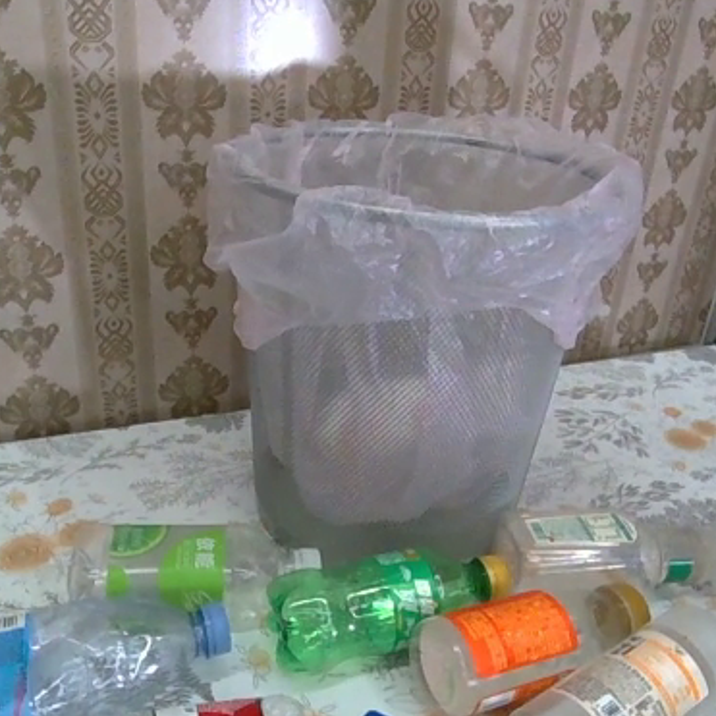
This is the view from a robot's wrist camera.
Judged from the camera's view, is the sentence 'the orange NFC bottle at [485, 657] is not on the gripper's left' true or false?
true
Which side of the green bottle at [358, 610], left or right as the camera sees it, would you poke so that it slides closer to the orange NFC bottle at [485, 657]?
left
